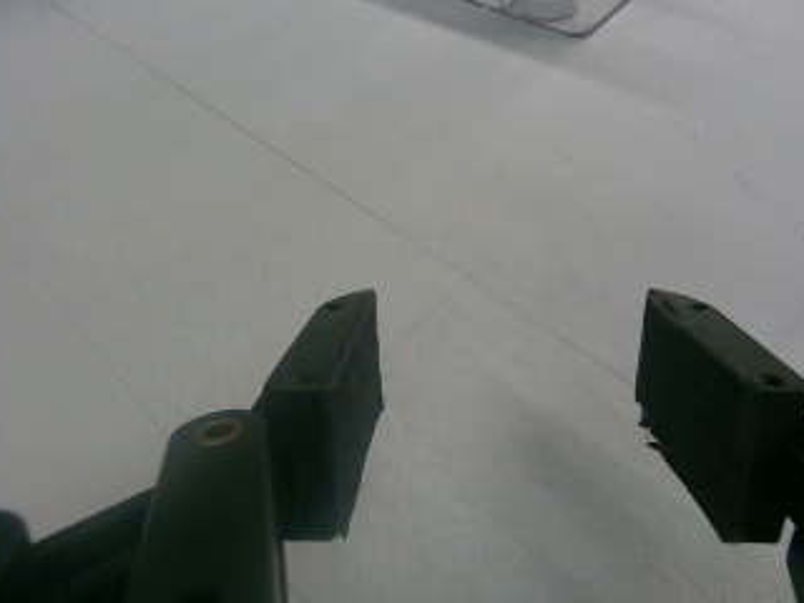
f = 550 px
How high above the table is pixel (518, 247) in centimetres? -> about 0.0 centimetres
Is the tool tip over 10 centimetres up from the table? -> no
